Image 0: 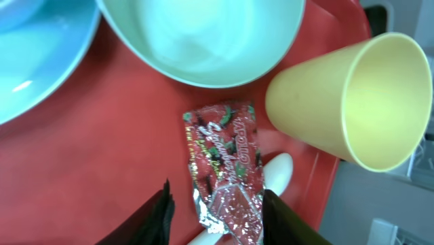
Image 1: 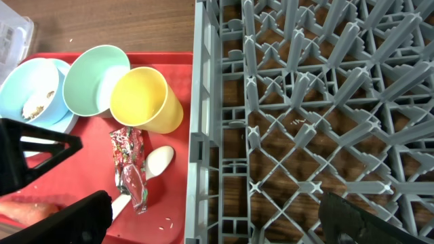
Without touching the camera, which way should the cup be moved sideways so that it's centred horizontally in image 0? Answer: left
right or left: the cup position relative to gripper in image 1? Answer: left
